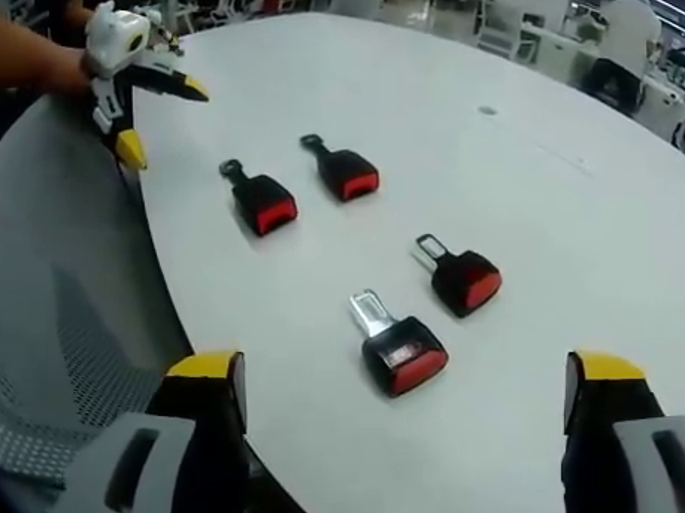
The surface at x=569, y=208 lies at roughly 14.1 in from the camera.
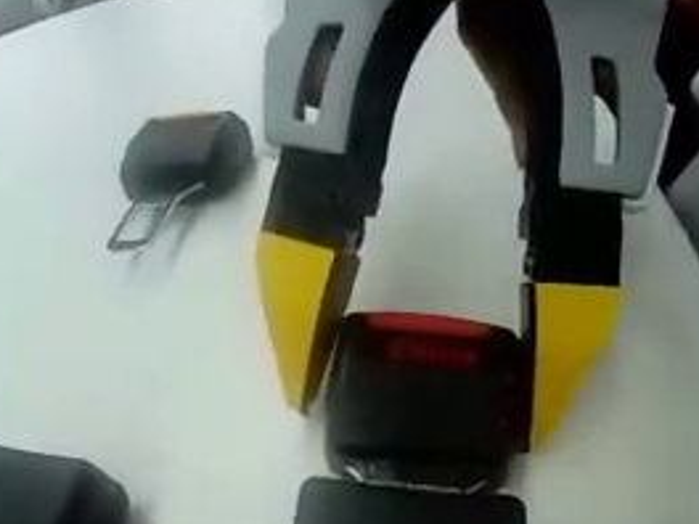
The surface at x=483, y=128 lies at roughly 10.7 in from the camera.
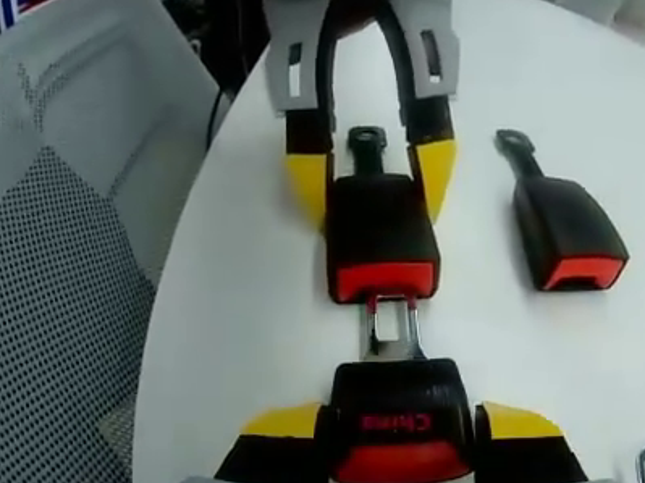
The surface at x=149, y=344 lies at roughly 6.3 in from the camera.
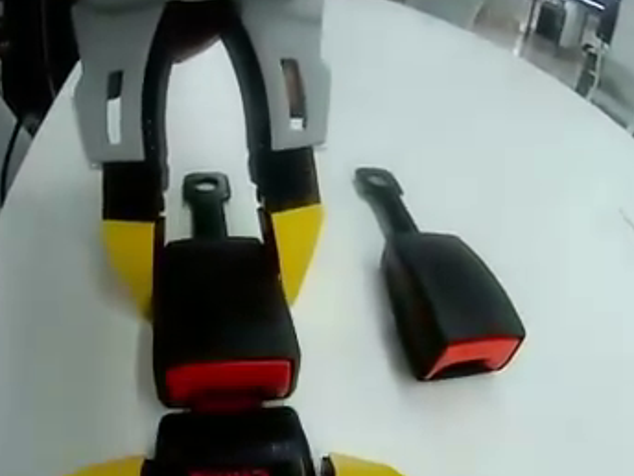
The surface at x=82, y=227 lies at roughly 7.9 in from the camera.
